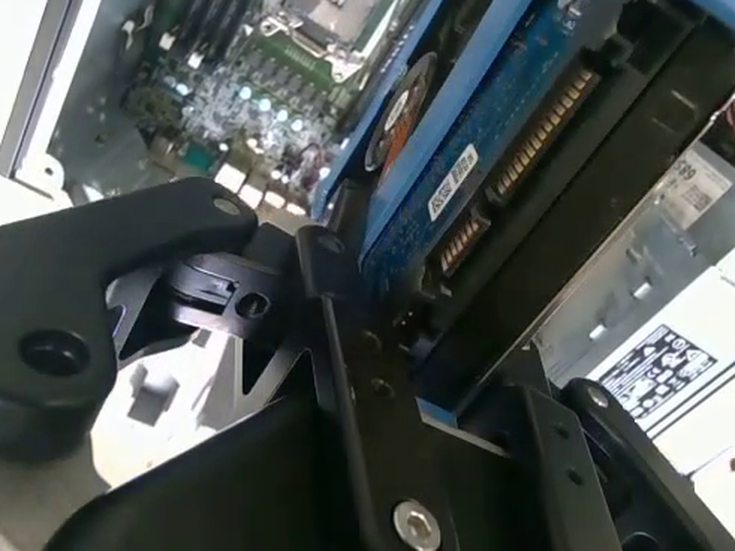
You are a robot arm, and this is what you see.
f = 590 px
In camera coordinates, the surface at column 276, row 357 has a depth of 10.2 cm.
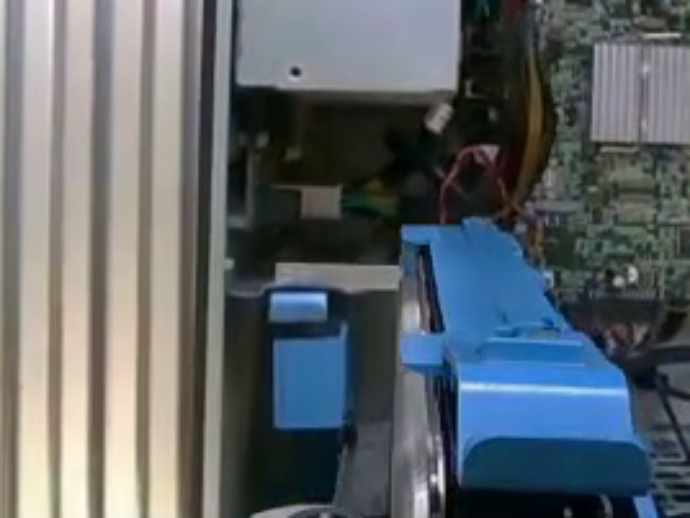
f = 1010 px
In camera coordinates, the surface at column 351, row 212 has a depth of 35.5 cm.
